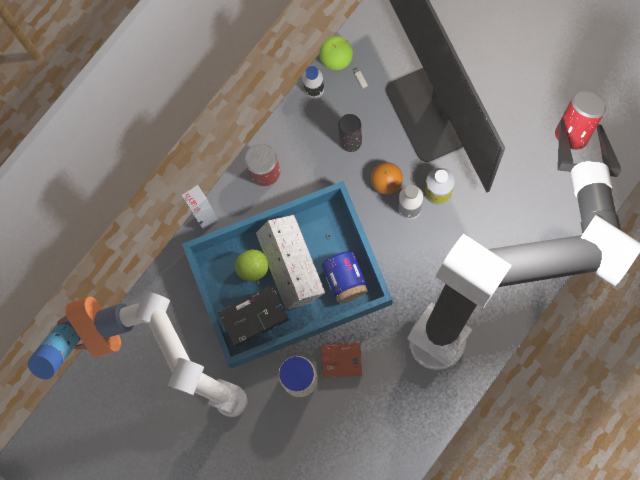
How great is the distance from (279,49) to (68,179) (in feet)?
2.86

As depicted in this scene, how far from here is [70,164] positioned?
2883 millimetres

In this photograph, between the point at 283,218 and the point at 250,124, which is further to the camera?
the point at 250,124

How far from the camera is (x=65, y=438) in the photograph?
2647 mm

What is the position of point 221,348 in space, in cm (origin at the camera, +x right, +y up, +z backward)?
(-22.2, -24.4, -260.1)

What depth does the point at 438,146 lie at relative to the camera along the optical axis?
2.75 meters

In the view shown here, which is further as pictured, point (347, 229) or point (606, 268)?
point (347, 229)

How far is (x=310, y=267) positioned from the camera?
8.653 ft

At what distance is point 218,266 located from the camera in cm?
271.7

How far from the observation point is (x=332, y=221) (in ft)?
8.95

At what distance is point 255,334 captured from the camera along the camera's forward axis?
2.56 meters

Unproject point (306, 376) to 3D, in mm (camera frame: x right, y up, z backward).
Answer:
(-30, -299, -2529)

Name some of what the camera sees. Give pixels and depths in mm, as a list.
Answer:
- bottle (439, 186): 2621 mm

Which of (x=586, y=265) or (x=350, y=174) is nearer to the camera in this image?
(x=586, y=265)

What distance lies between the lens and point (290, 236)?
2.65 meters

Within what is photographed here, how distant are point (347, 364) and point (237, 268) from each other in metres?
0.33

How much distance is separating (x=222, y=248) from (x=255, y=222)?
0.11 m

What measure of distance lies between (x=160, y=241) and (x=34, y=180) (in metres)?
0.67
